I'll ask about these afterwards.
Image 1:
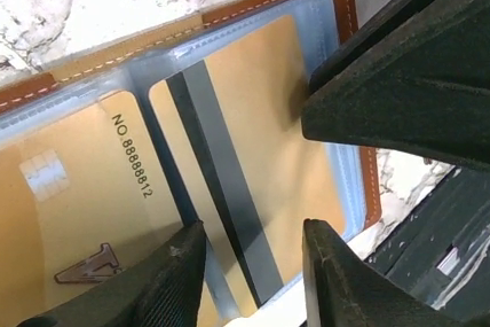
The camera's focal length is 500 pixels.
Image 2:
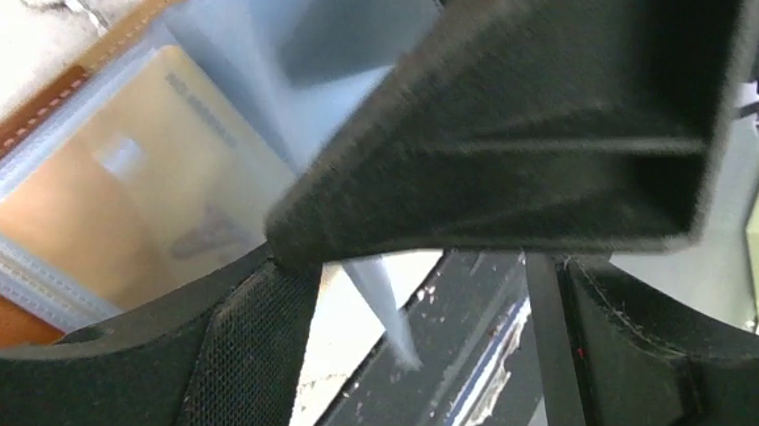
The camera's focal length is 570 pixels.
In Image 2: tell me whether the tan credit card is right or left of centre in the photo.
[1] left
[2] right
[1] left
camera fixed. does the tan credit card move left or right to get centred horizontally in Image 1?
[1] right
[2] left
[1] right
